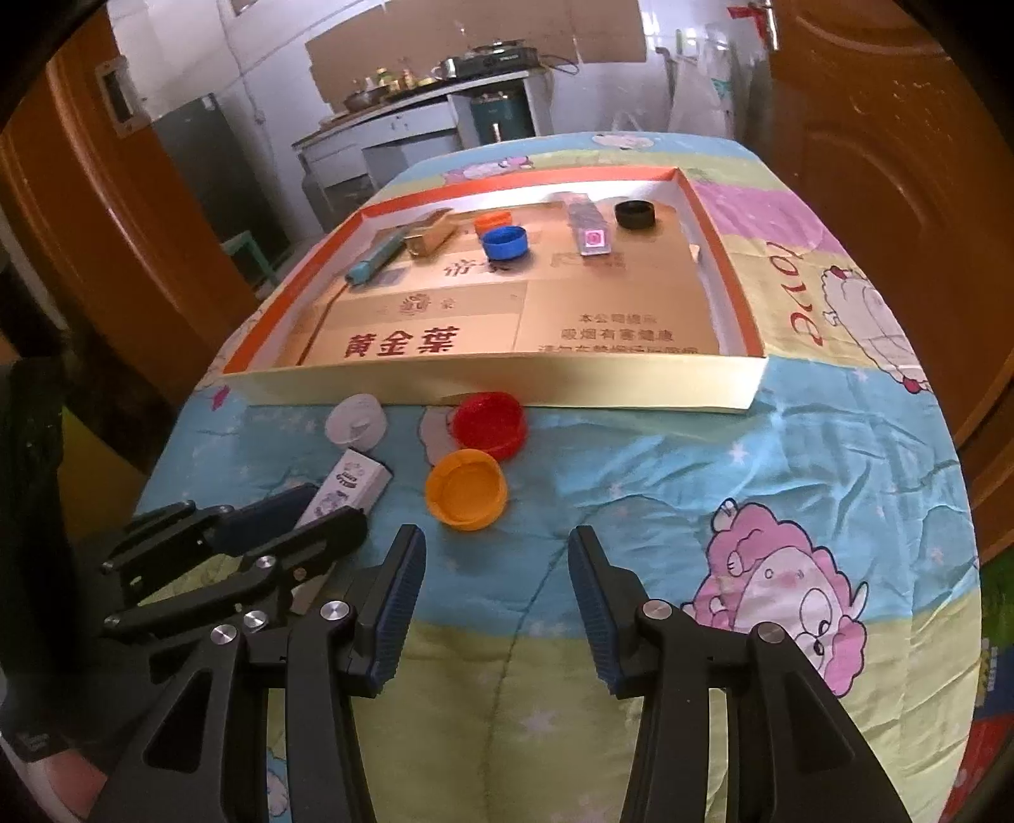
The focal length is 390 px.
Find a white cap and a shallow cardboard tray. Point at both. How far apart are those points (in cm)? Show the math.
White cap: at (357, 422), depth ≈ 17.8 cm
Shallow cardboard tray: at (507, 379), depth ≈ 15.9 cm
Gap in the image plane ≈ 7.3 cm
Depth gap = 17.8 - 15.9 = 1.9 cm
Total distance = √(gap in the image plane² + depth gap²) = √(7.3² + 1.9²) = 7.5 cm
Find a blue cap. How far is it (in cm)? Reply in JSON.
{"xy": [506, 243], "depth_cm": 22.7}
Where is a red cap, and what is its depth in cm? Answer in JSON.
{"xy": [488, 422], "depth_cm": 16.3}
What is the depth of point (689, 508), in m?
0.128
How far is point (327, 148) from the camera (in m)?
1.386
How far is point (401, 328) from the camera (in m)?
0.225
